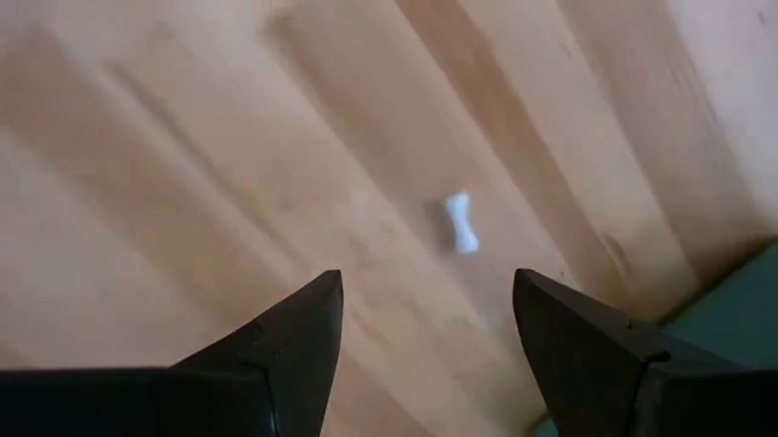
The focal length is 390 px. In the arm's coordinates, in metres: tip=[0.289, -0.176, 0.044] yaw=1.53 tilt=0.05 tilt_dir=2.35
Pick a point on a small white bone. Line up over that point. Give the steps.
Small white bone: at (457, 202)
Spot straight below the gripper: (419, 225)
Gap right in the image ≈ 0.015 m
Gap up in the image ≈ 0.010 m
Image right, in the arm's axes = (cos(yaw), sin(yaw)) = (cos(1.53), sin(1.53)) = (0.041, 0.999)
Image up, in the arm's axes = (-sin(yaw), cos(yaw)) = (-0.999, 0.041)
Move = gap right · image right + gap up · image up = 0.015 · (0.041, 0.999) + 0.010 · (-0.999, 0.041) = (-0.009, 0.015) m
Goal = tip + move = (0.289, -0.176) + (-0.009, 0.015) = (0.280, -0.161) m
Length of the move = √((-0.009)² + 0.015²) = 0.017 m
Already lined up (within 0.02 m)? 0.017 < 0.02, so yes
